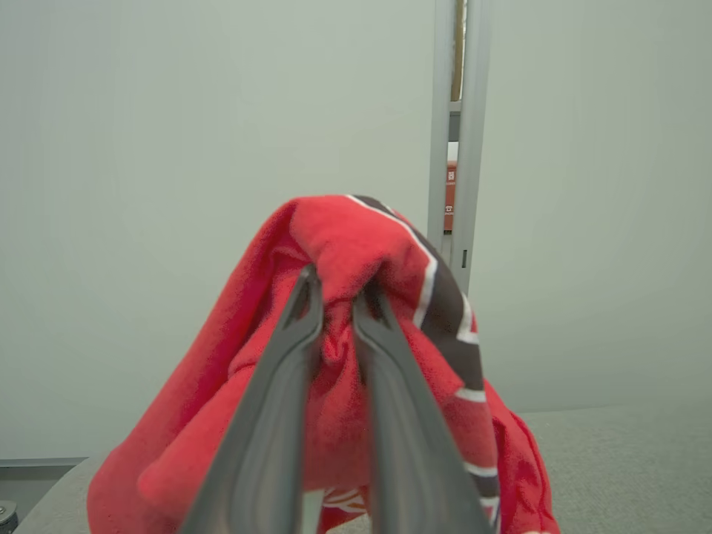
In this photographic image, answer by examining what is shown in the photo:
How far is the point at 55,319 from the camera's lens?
24.92 inches

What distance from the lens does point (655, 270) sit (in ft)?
2.336

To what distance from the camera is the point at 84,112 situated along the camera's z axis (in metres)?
0.535

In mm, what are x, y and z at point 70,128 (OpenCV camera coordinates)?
(-470, -229, 539)

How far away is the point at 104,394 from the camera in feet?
2.274

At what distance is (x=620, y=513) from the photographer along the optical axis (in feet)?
1.084

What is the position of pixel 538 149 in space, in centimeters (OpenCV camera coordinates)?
(30.6, -19.9, 62.5)

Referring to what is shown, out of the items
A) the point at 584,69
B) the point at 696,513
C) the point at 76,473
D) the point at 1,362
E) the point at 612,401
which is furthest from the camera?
the point at 612,401

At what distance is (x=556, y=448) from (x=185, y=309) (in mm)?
604

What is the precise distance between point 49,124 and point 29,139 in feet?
0.145

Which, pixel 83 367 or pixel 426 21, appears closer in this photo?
pixel 426 21

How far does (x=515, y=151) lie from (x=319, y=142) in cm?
32.9

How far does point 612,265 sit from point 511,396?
319 millimetres

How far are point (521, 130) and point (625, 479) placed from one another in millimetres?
499

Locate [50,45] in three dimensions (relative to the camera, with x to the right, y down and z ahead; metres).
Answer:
(-0.478, -0.348, 0.497)

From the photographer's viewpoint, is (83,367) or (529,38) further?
(83,367)

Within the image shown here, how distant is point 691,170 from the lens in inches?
25.97

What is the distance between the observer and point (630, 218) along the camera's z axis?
0.675 metres

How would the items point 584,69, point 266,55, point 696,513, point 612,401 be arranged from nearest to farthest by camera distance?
point 696,513, point 266,55, point 584,69, point 612,401

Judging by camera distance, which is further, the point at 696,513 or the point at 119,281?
the point at 119,281

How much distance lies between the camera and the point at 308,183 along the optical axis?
24.14 inches

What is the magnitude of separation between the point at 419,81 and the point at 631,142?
0.380 metres

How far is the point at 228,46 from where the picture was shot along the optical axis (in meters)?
0.534
